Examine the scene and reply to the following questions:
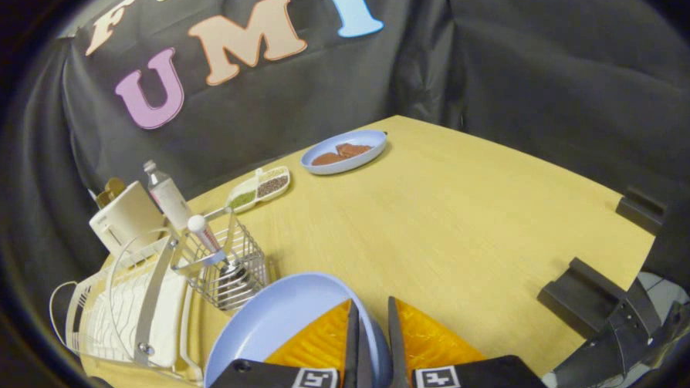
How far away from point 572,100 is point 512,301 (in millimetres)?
811

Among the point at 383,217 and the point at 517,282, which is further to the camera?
the point at 383,217

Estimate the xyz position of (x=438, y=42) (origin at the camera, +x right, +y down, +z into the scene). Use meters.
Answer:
(0.343, -0.702, 0.778)

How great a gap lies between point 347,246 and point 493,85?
89.7 centimetres

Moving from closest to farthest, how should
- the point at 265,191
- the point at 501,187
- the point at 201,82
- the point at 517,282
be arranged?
the point at 517,282 < the point at 501,187 < the point at 265,191 < the point at 201,82

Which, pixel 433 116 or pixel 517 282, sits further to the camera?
pixel 433 116

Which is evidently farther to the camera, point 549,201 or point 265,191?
point 265,191

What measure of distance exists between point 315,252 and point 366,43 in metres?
0.830

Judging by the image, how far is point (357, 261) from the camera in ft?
0.966

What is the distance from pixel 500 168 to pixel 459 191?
9.9 centimetres

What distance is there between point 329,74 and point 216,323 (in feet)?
2.808

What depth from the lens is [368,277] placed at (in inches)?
10.57

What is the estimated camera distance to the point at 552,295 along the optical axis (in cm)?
14.4

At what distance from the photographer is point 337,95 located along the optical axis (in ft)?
2.712

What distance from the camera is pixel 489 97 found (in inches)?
31.39

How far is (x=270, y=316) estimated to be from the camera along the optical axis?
0.208m

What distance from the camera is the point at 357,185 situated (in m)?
0.452

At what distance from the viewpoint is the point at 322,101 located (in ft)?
2.715

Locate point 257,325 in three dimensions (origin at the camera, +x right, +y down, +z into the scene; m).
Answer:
(-0.089, 0.143, 0.201)

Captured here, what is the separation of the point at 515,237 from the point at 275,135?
816 millimetres

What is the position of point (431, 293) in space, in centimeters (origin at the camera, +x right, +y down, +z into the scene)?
(8.5, 11.4, 22.3)

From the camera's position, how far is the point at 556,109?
0.580m

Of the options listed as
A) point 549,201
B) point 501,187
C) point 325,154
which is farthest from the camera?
point 325,154
